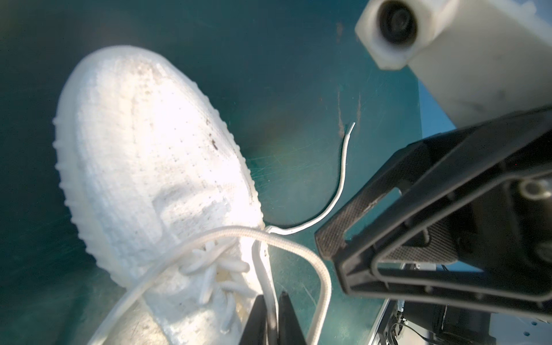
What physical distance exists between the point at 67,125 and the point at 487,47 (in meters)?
0.158

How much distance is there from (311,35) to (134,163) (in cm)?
19.9

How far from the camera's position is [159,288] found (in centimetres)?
8.5

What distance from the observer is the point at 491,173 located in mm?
69

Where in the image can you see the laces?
[298,248]

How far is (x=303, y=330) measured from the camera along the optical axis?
219 millimetres

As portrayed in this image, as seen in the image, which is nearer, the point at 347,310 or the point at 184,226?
the point at 184,226

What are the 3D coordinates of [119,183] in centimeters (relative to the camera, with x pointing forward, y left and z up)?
(7.9, 6.3, 0.2)

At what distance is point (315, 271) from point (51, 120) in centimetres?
23.7

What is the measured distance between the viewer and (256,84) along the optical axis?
0.156 metres

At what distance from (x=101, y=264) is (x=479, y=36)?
0.172m

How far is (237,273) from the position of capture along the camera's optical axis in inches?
4.20

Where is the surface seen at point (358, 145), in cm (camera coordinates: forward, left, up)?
(26.7, -12.0, 5.5)

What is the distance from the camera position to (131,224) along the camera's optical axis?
8.1 cm

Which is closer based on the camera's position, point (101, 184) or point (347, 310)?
point (101, 184)

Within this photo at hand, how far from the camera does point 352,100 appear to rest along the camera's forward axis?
250 millimetres

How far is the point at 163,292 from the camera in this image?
0.086 m

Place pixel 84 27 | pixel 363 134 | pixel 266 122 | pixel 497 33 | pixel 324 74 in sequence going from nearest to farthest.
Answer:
pixel 497 33, pixel 84 27, pixel 266 122, pixel 324 74, pixel 363 134
